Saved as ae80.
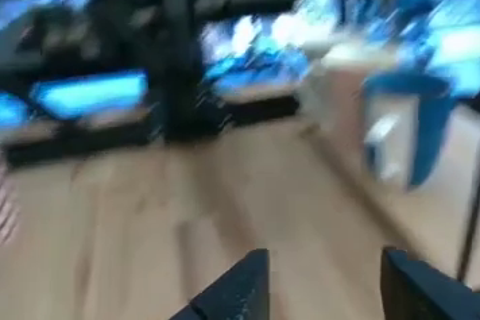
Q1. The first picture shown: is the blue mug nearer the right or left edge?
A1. right

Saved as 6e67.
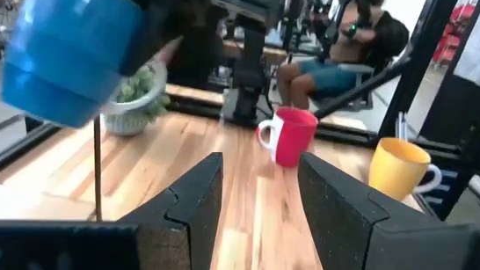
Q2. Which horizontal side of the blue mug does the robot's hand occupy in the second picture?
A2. right

